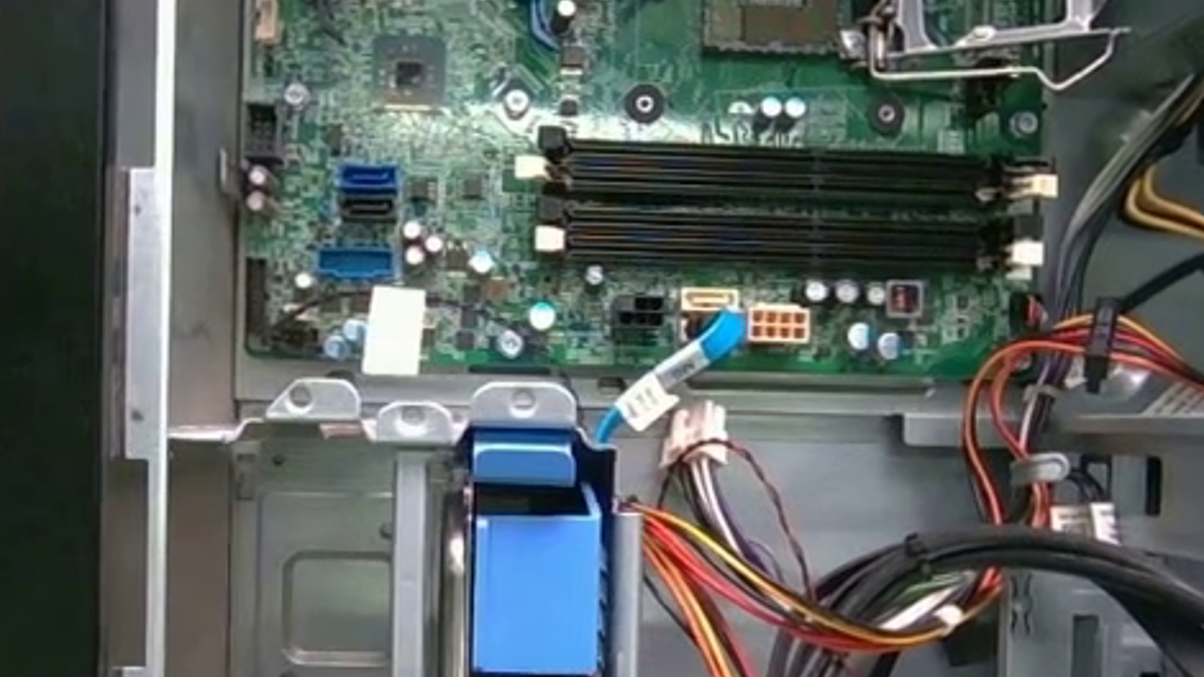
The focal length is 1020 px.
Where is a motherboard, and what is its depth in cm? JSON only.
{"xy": [582, 88], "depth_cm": 30.9}
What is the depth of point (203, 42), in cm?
26.7
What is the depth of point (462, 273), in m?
0.31
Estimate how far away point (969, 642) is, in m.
0.33
